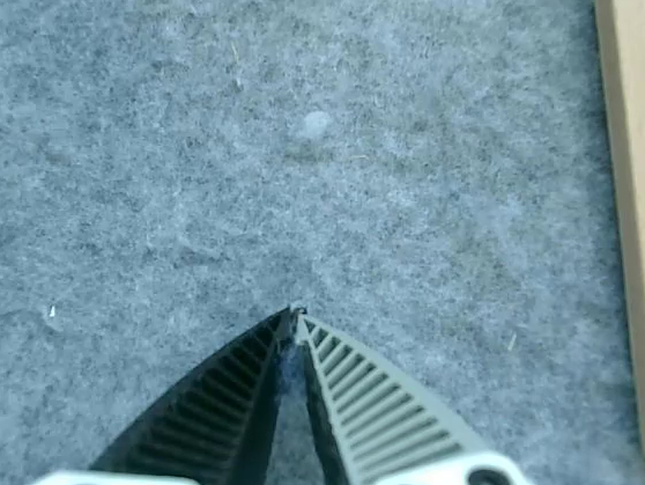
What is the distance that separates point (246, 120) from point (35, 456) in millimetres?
107

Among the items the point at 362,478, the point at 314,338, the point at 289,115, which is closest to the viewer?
the point at 362,478

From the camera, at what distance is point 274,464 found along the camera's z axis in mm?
132

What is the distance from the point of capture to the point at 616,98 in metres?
0.121

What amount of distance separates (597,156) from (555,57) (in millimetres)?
26

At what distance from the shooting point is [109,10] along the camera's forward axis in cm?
14.5

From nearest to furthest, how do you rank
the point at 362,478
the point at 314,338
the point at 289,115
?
the point at 362,478
the point at 314,338
the point at 289,115

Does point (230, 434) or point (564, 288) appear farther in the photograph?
point (564, 288)

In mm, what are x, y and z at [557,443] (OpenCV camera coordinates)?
(56, 48, 124)

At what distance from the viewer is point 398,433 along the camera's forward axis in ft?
0.285

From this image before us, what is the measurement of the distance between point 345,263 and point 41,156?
9.0 cm

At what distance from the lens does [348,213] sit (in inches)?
5.28

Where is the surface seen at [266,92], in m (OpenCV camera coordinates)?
(-0.015, -0.040, 0.138)

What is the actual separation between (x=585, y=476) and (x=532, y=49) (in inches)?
4.07

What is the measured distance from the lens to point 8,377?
14.4 cm

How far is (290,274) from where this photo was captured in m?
0.135

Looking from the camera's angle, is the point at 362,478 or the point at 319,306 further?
the point at 319,306

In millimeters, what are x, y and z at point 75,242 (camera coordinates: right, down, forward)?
(-68, 0, 144)

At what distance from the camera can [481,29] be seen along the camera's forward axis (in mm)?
132

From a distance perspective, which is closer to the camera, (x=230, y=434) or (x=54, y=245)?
(x=230, y=434)

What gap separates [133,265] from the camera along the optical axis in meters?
0.141

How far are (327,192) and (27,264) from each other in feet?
0.282

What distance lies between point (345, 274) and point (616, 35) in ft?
0.274
